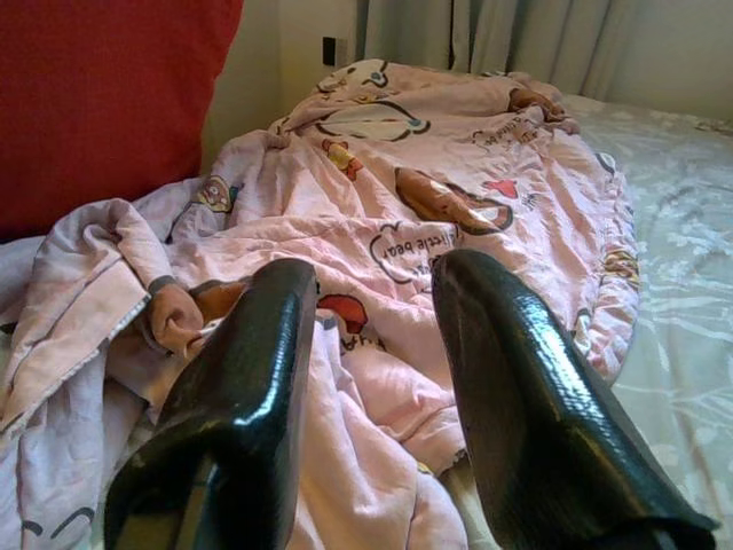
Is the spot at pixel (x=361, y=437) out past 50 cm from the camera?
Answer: Nope
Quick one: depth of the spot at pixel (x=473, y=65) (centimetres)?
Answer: 130.9
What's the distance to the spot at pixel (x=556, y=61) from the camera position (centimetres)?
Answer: 124.0
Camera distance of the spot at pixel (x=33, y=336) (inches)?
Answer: 13.7
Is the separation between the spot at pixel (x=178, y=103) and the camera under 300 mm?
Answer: Nope
